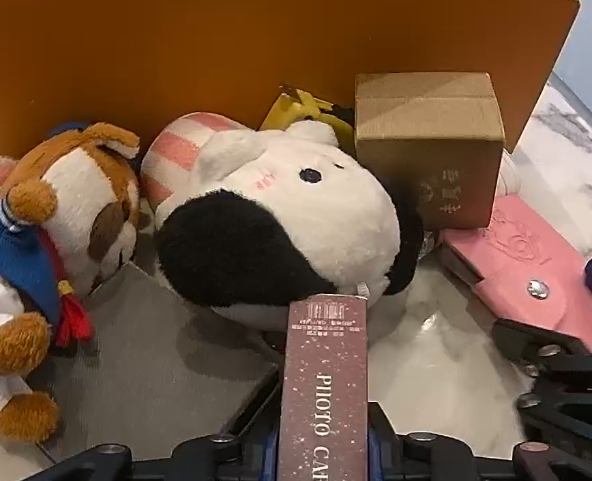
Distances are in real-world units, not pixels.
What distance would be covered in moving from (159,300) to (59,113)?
0.096 m

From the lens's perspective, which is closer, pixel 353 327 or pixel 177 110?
pixel 353 327

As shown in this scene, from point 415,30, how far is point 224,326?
15.6cm

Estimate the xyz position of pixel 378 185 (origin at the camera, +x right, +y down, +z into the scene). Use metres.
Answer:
(0.030, -0.020, 0.186)

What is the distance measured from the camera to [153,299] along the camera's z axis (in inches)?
7.10

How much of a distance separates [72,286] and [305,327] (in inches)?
3.38

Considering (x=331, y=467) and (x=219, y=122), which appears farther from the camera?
(x=219, y=122)

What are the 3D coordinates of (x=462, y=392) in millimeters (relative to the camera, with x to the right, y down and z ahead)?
(73, 66, 206)

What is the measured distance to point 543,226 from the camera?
0.250m

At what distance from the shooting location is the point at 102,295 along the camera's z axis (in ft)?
0.588

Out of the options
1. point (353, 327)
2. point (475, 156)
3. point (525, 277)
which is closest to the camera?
point (353, 327)

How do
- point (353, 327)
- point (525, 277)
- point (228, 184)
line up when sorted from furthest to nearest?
point (525, 277)
point (228, 184)
point (353, 327)

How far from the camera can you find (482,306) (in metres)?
0.239

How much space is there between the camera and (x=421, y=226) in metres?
0.216

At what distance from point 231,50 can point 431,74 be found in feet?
0.294

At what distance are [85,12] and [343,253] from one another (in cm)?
13.5

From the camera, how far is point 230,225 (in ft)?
0.503

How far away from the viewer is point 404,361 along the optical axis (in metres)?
0.214

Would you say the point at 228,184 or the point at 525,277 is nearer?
the point at 228,184

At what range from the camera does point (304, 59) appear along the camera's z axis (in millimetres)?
217

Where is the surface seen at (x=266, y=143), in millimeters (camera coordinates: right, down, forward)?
(-11, -35, 184)

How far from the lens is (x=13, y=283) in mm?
137

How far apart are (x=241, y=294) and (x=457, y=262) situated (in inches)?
4.93
